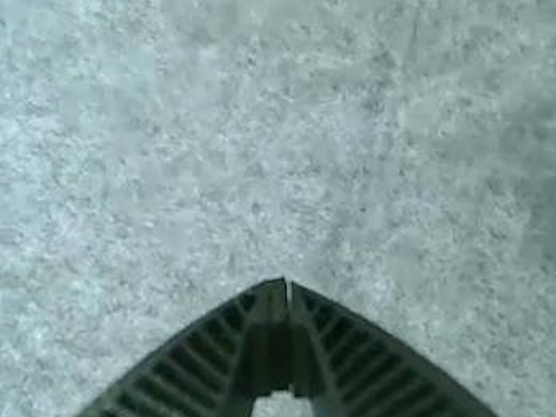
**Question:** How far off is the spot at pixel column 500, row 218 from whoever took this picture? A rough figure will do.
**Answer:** Close to 0.20 m.

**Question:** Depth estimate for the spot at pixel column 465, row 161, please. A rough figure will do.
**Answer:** Depth: 0.21 m.

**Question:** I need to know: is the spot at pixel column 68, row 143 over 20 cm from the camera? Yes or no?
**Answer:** Yes

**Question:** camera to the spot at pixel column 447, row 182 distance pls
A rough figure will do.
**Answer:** 0.21 m from the camera.

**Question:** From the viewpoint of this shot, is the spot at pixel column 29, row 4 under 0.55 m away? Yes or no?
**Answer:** Yes

